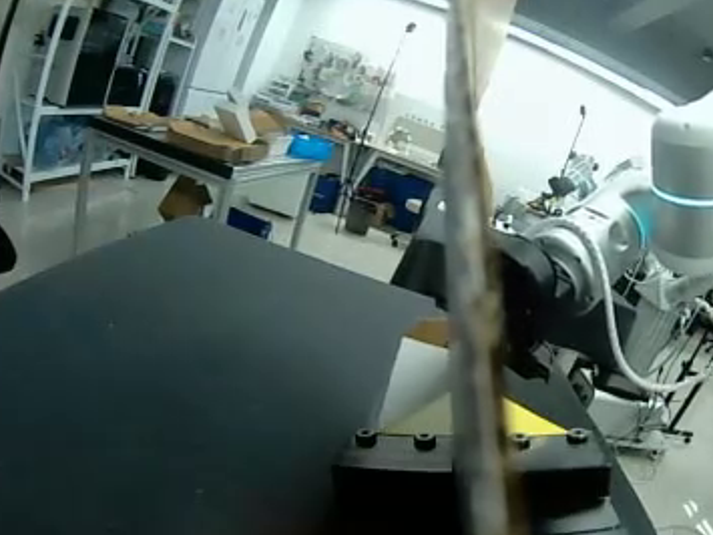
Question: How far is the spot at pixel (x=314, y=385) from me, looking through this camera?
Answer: The distance between the lens and the spot at pixel (x=314, y=385) is 41 centimeters.

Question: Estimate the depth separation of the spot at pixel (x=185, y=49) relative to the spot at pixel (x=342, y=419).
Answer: Relative to the camera, the spot at pixel (x=185, y=49) is deeper than the spot at pixel (x=342, y=419) by 267 centimeters.

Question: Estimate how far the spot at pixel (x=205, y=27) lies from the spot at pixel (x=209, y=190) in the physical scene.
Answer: The real-world distance between the spot at pixel (x=209, y=190) and the spot at pixel (x=205, y=27) is approximately 195 centimeters.

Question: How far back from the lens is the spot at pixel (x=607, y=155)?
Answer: The camera sees the spot at pixel (x=607, y=155) at a depth of 412 centimeters.

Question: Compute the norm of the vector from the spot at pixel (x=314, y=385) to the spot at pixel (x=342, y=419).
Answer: The vector from the spot at pixel (x=314, y=385) to the spot at pixel (x=342, y=419) has a length of 5 centimeters.

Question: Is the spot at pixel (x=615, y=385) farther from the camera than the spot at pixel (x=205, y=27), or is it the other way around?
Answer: Of the spot at pixel (x=615, y=385) and the spot at pixel (x=205, y=27), the more distant from the viewpoint is the spot at pixel (x=205, y=27).

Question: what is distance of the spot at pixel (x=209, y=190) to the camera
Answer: The estimated depth of the spot at pixel (x=209, y=190) from the camera is 209 centimeters.

